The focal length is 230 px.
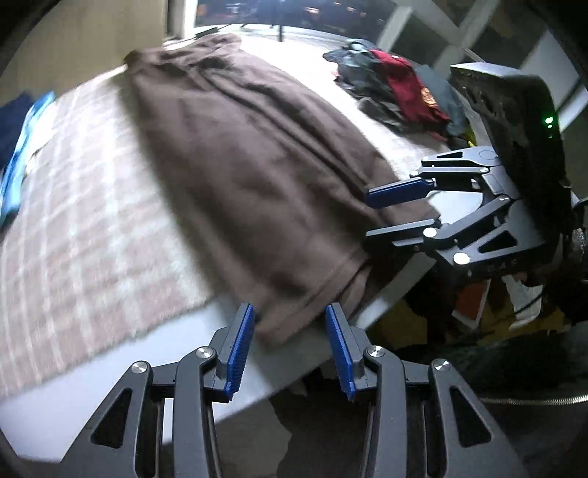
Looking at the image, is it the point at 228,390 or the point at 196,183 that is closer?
the point at 228,390

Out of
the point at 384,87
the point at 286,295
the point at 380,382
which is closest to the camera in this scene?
the point at 380,382

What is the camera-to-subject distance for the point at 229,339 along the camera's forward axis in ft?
0.289

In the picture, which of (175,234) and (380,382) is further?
(175,234)

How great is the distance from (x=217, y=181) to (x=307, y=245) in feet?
0.272

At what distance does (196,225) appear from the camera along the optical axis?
0.160 m

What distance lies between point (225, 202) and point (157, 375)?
123 mm

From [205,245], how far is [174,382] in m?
0.108

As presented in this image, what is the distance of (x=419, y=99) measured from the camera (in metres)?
0.296

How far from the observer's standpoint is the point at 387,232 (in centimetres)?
14.7

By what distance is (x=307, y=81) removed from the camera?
31.5 centimetres

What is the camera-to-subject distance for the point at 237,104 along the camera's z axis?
19.8 centimetres

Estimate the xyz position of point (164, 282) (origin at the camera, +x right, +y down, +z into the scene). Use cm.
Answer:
(-9.1, 2.5, 14.2)

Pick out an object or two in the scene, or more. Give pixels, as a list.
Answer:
- checked tabletop (74, 221)

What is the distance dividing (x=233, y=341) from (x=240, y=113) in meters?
0.202

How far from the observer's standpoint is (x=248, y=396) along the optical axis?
0.417 ft

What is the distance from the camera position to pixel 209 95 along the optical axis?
0.197m

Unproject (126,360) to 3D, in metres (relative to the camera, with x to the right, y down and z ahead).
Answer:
(-0.115, 0.079, 0.111)
